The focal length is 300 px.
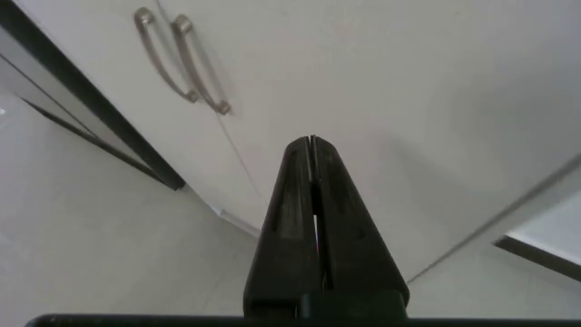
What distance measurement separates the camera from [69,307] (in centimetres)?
90.3

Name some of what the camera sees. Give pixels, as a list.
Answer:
- handles [185, 64]

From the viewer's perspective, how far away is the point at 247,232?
906 millimetres
